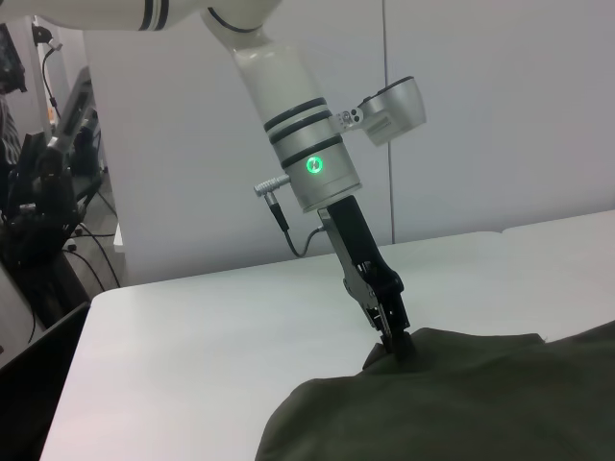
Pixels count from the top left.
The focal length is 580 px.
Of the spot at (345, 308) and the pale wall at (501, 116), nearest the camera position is the spot at (345, 308).
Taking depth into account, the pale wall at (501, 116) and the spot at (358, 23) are 26.3 cm apart.
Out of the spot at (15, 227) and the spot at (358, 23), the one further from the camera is the spot at (15, 227).
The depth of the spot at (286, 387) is 53.2 cm.
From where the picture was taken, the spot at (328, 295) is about 72.4 cm away.
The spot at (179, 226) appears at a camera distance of 84.4 cm.
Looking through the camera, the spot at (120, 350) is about 63.3 cm away.
